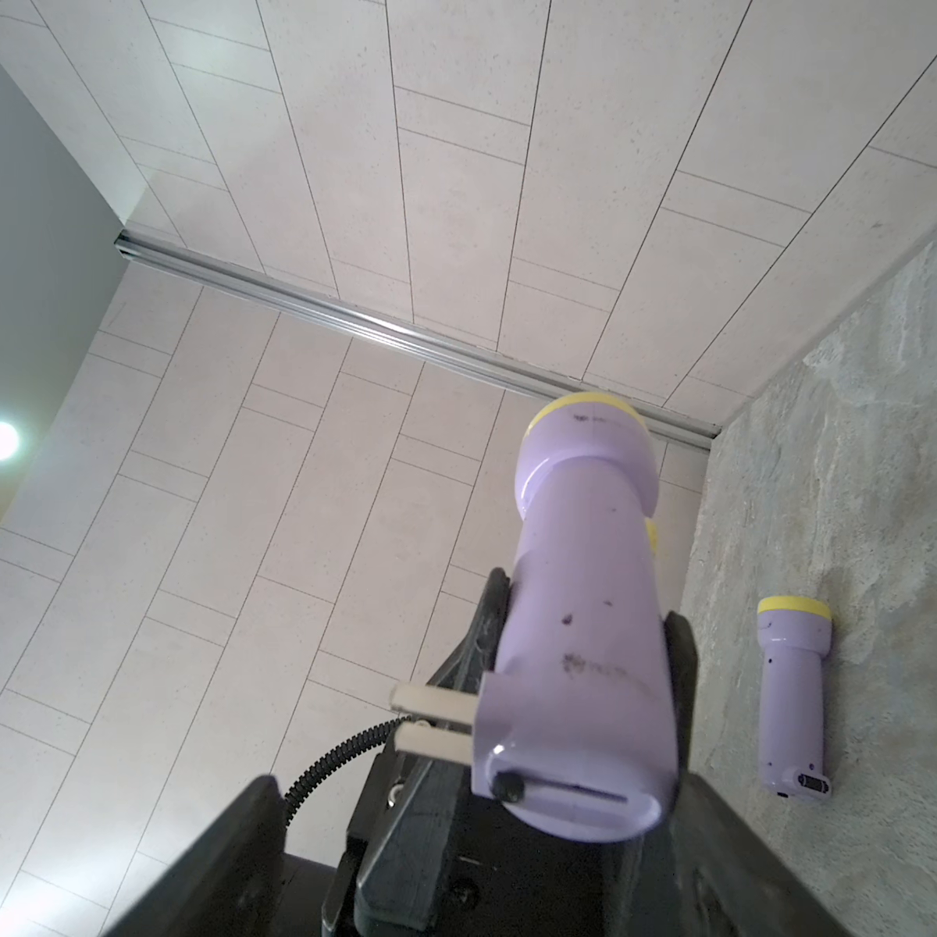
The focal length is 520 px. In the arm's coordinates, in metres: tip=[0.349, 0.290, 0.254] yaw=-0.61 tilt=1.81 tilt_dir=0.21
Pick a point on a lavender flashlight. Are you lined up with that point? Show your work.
Lavender flashlight: pixel (791, 616)
Where the gripper would land if it went straight down: (498, 808)
Gap right in the image ≈ 0.133 m
Gap up in the image ≈ 0.270 m
Image right, in the arm's axes = (cos(yaw), sin(yaw)) = (cos(-0.61), sin(-0.61)) = (0.820, -0.573)
Image up, in the arm's axes = (-sin(yaw), cos(yaw)) = (0.573, 0.820)
Move = gap right × image right + gap up × image up = 0.133 × (0.820, -0.573) + 0.270 × (0.573, 0.820) = (0.264, 0.145) m
New position = tip + move = (0.349, 0.290) + (0.264, 0.145) = (0.613, 0.435) m
Length of the move = √(0.264² + 0.145²) = 0.301 m
Lined up (within 0.02 m)? 0.301 ≥ 0.02, so no
